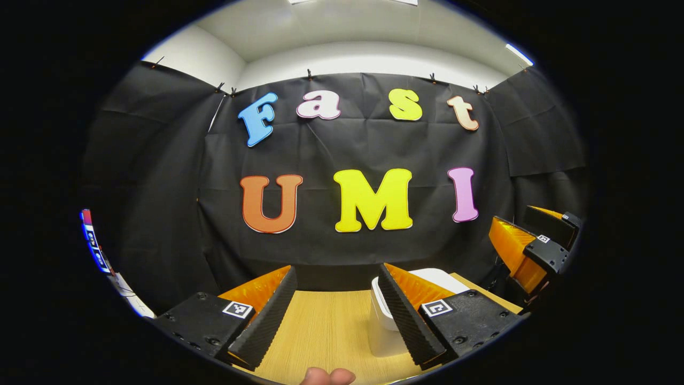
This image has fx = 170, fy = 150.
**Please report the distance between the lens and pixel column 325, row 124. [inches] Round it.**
about 27 in

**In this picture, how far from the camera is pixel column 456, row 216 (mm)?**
about 652 mm

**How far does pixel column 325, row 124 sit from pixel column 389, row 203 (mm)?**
about 468 mm

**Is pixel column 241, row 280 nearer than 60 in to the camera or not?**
yep

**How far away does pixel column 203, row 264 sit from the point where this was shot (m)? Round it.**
about 0.57 m

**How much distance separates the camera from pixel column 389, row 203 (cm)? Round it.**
about 67 cm

